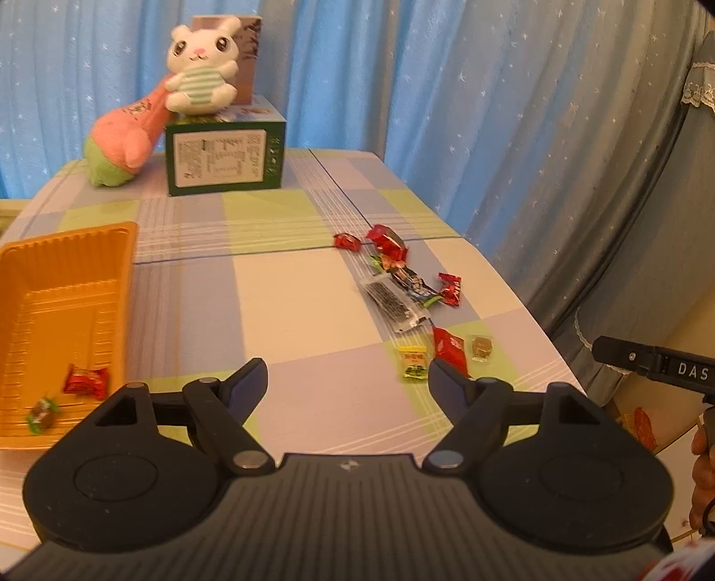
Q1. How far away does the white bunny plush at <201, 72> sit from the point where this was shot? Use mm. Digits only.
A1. 420

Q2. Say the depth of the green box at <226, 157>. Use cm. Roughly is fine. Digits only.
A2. 50

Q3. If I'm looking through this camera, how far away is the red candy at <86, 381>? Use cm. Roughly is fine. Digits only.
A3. 23

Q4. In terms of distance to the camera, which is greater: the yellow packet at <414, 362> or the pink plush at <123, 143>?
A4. pink plush

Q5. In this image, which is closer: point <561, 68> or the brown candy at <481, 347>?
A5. brown candy at <481, 347>

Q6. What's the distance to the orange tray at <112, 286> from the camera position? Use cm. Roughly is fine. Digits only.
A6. 33

